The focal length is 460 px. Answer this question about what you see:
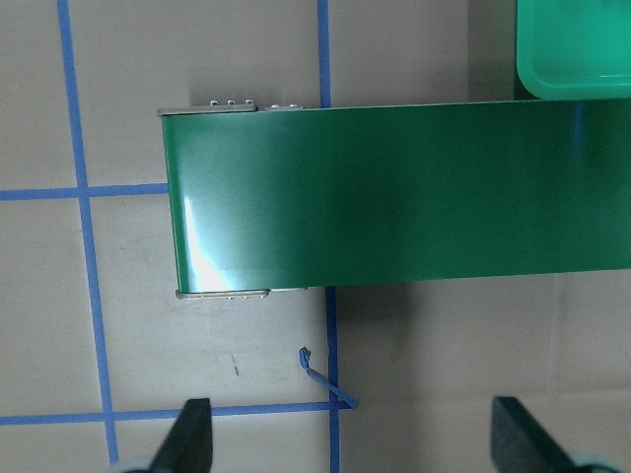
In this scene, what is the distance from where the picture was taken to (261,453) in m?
0.498

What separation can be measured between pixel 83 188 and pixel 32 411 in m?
0.246

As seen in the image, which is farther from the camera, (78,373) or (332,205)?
(78,373)

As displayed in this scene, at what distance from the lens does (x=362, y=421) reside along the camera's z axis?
495 mm

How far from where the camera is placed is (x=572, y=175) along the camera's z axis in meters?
0.386

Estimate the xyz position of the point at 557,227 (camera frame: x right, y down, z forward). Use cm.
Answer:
(20.5, -0.8, 39.3)

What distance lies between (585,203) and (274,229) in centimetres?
26.7

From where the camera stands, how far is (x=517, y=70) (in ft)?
1.361

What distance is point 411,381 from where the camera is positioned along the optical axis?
49.0 centimetres

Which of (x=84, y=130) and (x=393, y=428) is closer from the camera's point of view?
(x=84, y=130)

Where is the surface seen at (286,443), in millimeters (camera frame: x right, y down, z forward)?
(-36, 227, 497)

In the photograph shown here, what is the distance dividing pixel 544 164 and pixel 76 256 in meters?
0.447

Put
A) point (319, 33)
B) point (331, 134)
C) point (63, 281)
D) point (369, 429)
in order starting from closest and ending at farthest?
1. point (331, 134)
2. point (319, 33)
3. point (63, 281)
4. point (369, 429)

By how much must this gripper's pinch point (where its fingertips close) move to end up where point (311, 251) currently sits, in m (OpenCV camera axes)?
(-0.019, -0.045, 0.228)

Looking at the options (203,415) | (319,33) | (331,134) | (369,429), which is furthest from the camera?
(369,429)

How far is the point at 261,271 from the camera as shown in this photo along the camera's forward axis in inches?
15.34

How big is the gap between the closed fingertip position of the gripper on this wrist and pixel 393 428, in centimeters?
37.6

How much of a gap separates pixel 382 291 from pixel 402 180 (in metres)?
0.138

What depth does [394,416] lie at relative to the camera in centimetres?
49.6

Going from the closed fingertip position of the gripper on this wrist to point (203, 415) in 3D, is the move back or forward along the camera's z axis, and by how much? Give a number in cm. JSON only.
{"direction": "back", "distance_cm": 2.6}

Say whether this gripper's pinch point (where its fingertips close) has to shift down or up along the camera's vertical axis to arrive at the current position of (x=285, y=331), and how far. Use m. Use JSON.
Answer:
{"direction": "down", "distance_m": 0.041}

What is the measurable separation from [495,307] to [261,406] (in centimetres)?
26.9

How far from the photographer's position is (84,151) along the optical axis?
0.440 m

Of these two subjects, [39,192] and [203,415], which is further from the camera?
[39,192]

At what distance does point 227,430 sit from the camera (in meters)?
0.492

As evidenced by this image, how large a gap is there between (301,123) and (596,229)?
0.270 m

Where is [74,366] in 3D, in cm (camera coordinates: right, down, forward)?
(-25.6, 13.6, 47.4)
